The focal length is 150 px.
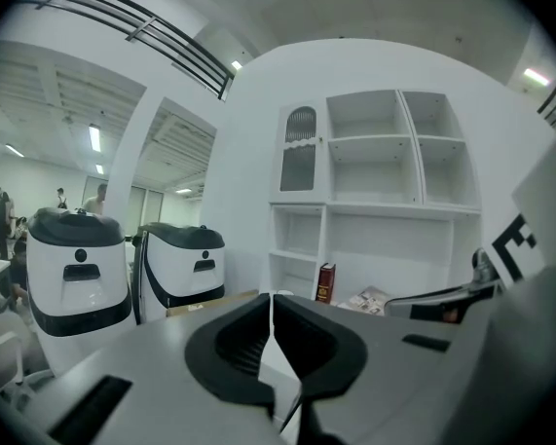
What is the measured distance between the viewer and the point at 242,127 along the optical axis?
4.810 ft

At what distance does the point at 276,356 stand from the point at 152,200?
743.1 cm

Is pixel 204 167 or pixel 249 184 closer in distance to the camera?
pixel 249 184

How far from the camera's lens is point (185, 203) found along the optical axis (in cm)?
595.3

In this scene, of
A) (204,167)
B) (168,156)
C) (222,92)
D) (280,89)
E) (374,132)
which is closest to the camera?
(374,132)

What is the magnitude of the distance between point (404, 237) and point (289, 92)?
1533 mm

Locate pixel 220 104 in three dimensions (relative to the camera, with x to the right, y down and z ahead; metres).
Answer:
(-0.812, -1.710, 1.692)

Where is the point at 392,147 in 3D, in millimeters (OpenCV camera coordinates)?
(579, -372, 588)

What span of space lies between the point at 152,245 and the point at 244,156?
1125 millimetres

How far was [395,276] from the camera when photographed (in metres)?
0.646

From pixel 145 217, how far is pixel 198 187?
2.940 metres

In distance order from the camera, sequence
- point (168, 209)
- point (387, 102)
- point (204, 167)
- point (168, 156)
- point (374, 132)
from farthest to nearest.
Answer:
point (168, 209), point (204, 167), point (168, 156), point (374, 132), point (387, 102)

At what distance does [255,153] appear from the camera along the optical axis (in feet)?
4.237

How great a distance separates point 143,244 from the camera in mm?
774

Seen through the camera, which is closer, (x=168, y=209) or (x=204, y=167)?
(x=204, y=167)

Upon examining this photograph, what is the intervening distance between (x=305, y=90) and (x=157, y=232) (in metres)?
1.657

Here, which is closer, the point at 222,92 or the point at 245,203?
the point at 245,203

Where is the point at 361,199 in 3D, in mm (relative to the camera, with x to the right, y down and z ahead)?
(486, -134, 788)

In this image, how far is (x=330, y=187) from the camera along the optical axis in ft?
2.370

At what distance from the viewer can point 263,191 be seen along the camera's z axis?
1.185 meters

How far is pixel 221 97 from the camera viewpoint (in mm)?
1920

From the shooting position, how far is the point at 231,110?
1.686 metres

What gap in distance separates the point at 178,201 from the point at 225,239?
6117 millimetres
